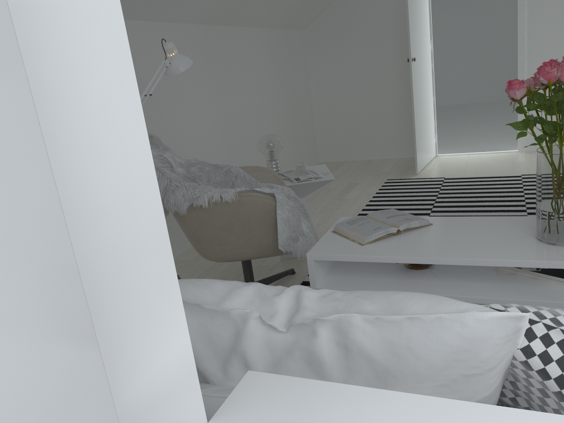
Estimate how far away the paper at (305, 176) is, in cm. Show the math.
Edge pixels: (281, 175), (324, 175)
Actual span ≈ 28.1 cm
Span in pixels = 324 - 281 = 43 px
Focal length ≈ 490 px
Depth = focal length · actual span / span in pixels = 490 · 28.1 / 43 = 320.2 cm
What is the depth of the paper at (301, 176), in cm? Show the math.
Edge pixels: (282, 176), (323, 175)
Actual span ≈ 27.0 cm
Span in pixels = √((323 - 282)² + (176 - 175)²) = 41 px
Depth = focal length · actual span / span in pixels = 490 · 27.0 / 41 = 322.7 cm
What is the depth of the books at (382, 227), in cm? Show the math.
Edge pixels: (333, 231), (431, 223)
Actual span ≈ 40.0 cm
Span in pixels = √((431 - 333)² + (231 - 223)²) = 98 px
Depth = focal length · actual span / span in pixels = 490 · 40.0 / 98 = 200.0 cm
